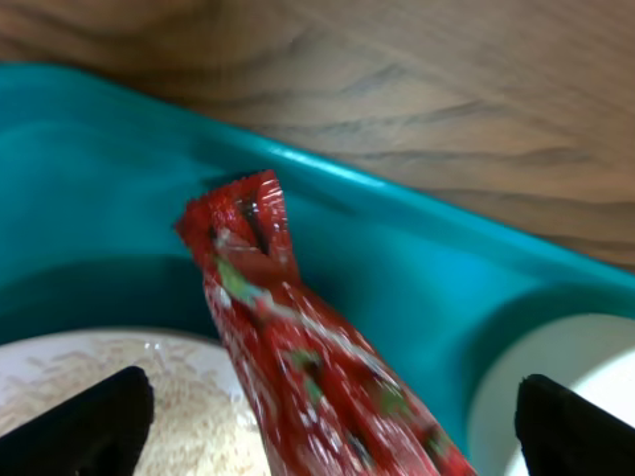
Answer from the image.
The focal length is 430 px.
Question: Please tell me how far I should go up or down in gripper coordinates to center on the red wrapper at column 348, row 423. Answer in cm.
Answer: You'd move 2.5 cm down.

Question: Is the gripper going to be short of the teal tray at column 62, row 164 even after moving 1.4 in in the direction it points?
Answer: yes

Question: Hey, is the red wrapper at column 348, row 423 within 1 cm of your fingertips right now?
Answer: no

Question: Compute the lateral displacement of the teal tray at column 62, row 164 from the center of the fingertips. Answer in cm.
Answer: Estimate: 8.3 cm to the left.

